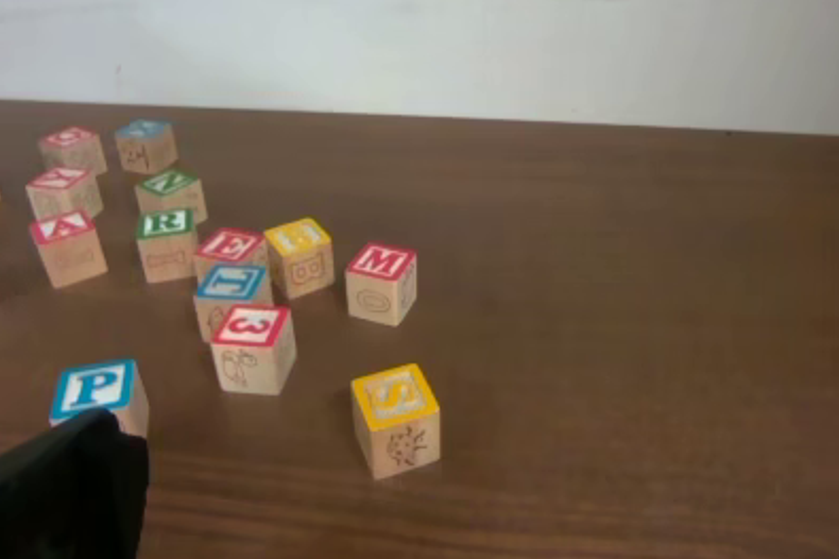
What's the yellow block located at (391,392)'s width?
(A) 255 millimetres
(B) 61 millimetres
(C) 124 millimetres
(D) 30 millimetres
(D)
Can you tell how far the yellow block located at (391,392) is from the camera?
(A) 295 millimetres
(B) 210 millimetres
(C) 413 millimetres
(A)
